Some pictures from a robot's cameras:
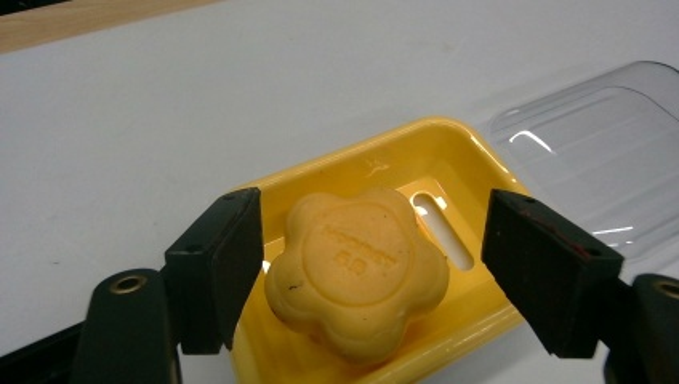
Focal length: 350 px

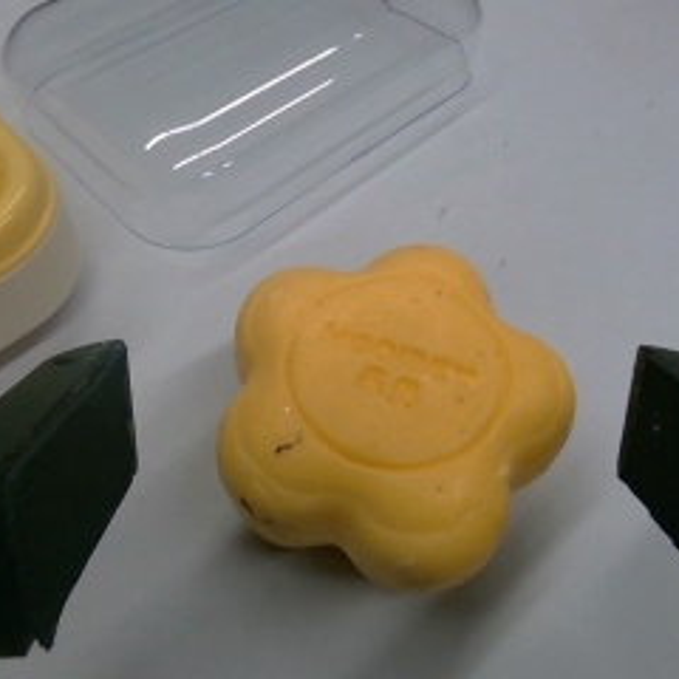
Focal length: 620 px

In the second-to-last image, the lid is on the right.
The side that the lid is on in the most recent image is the left.
